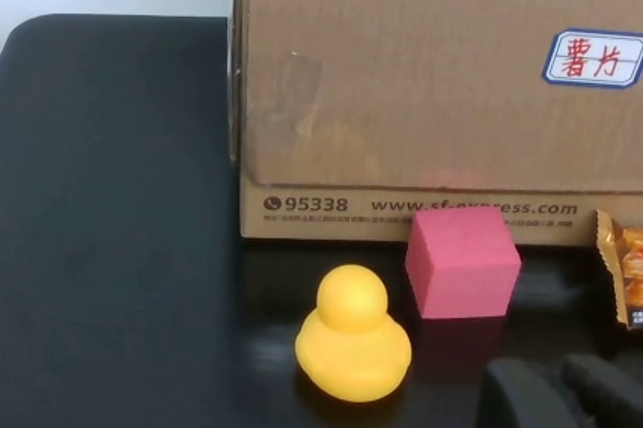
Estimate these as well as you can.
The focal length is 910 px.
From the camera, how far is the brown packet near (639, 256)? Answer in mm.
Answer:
400mm.
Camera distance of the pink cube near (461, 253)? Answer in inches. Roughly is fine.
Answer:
15in.
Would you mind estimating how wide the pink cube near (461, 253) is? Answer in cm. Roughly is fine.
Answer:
5cm.
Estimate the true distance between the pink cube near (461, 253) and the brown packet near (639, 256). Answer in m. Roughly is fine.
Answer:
0.08m.
